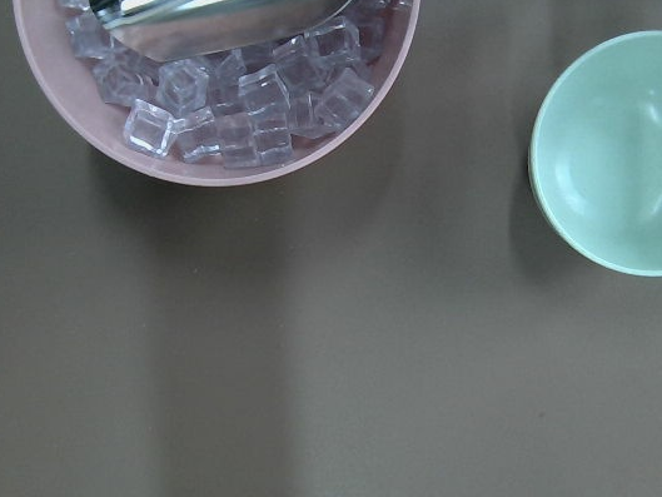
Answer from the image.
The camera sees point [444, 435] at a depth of 14.6 in.
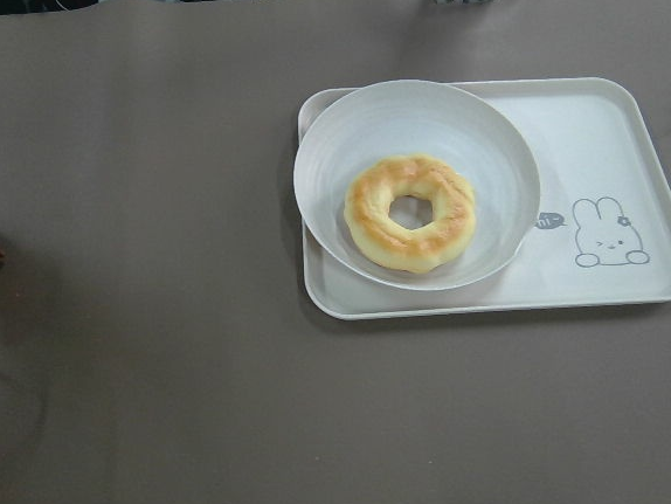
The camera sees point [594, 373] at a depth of 15.5 in.
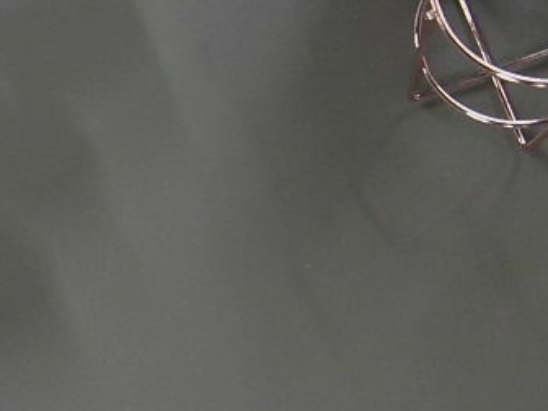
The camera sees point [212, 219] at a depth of 15.8 in.
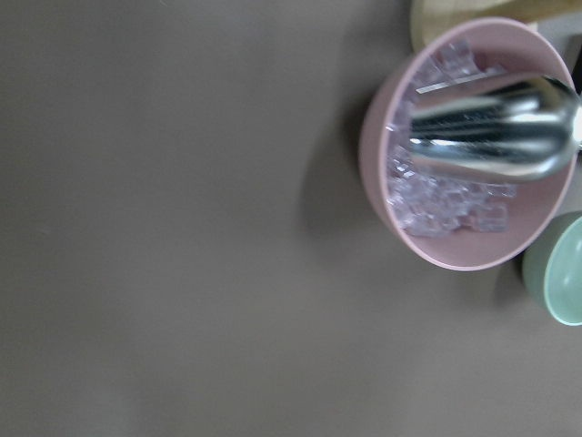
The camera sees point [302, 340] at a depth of 16.1 in.
